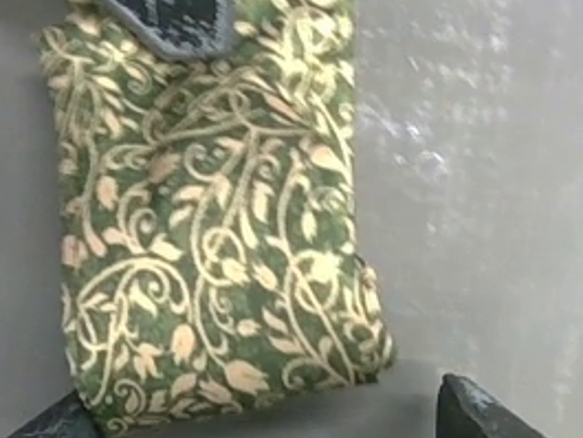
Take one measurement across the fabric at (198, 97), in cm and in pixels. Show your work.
Real span ~ 5.0 cm
Opposite edges: (55, 105), (352, 89)
Apparent span = sqrt((352 - 55)**2 + (105 - 89)**2) = 297 px
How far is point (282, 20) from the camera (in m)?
0.144
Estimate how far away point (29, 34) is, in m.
0.155
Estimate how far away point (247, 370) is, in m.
0.132
